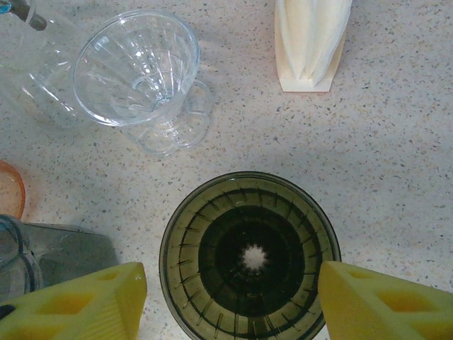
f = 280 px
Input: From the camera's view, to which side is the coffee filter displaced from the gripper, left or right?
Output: Right.
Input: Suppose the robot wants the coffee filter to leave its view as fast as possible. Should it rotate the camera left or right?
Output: Left.
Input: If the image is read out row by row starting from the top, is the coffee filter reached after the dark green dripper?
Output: No.
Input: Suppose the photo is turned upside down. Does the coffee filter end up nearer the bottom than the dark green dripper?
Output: Yes.
